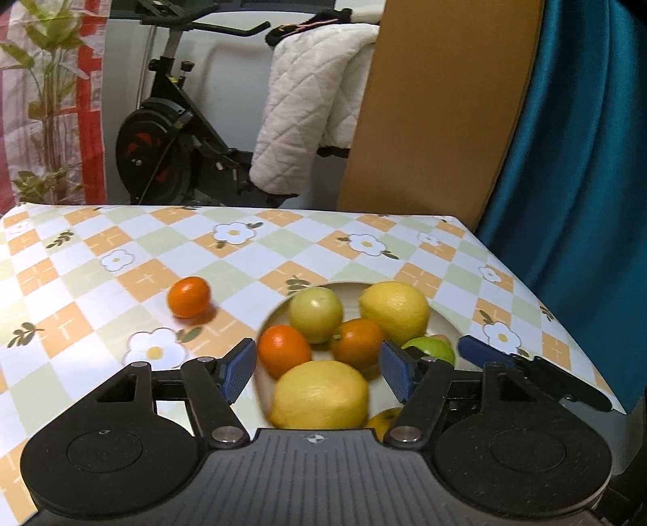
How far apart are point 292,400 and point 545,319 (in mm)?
397

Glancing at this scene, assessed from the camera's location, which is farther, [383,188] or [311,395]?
[383,188]

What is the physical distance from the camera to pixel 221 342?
0.247 m

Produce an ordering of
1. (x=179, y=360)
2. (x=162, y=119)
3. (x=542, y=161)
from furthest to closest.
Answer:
(x=162, y=119), (x=542, y=161), (x=179, y=360)

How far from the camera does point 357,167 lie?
1.999ft

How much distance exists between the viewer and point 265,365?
21.1 centimetres

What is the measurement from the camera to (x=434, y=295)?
1.152 feet

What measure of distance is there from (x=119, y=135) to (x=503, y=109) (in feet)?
4.586

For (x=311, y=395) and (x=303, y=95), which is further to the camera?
(x=303, y=95)

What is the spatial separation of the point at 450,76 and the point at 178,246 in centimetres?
55.2

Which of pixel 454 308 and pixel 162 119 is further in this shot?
pixel 162 119

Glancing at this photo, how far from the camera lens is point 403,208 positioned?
2.070ft

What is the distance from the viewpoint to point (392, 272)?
37.5cm

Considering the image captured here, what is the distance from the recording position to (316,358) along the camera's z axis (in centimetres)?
24.3

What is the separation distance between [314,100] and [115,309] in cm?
63.6

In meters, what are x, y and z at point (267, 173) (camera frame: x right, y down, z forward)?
(-0.130, -0.266, 0.764)

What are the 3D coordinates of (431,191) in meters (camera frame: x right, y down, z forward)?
(0.241, -0.174, 0.592)

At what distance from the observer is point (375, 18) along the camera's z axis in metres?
0.609

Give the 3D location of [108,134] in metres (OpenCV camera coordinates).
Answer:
(-0.997, -0.668, 1.084)

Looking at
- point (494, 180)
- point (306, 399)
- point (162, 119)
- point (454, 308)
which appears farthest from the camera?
point (162, 119)

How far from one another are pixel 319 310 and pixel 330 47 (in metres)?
0.679

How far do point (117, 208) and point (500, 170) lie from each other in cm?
71.2

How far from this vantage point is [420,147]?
0.546m
